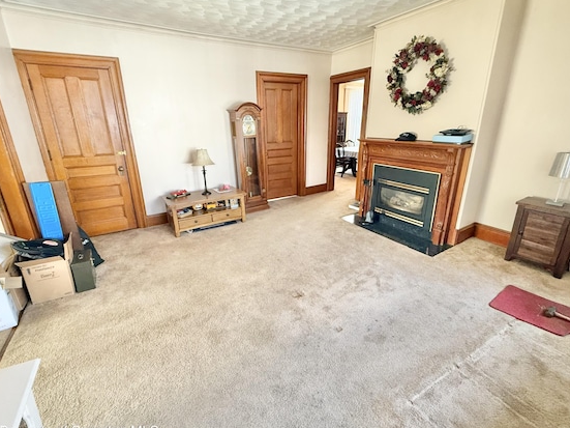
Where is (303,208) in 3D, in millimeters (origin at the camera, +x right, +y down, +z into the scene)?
(303, -97, 4407)

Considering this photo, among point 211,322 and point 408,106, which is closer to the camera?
point 211,322

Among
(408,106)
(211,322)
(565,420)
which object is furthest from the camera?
(408,106)

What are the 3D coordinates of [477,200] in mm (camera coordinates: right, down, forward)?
(2206, -163, 3105)

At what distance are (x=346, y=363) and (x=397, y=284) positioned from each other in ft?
3.35

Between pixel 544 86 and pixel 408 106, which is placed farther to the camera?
pixel 408 106

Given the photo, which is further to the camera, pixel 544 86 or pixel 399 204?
pixel 399 204

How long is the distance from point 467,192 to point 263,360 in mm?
2678

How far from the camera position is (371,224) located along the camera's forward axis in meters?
3.70

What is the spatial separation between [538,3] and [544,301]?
2.62 meters

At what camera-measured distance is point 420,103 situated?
3.03m

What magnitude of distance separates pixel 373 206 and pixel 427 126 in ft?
3.94

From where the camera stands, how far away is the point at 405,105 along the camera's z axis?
3187 millimetres

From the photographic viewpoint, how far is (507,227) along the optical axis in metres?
3.00

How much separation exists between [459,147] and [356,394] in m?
2.42

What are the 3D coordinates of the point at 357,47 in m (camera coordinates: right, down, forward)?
(1.13, -2.61, 4.13)

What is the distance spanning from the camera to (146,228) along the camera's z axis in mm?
3701

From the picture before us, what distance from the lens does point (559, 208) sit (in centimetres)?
239

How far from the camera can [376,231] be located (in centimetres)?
347

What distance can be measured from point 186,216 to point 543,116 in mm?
3947

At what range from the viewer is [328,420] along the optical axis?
135 centimetres

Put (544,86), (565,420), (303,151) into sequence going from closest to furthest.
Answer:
(565,420), (544,86), (303,151)

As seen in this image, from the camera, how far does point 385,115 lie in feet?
11.5
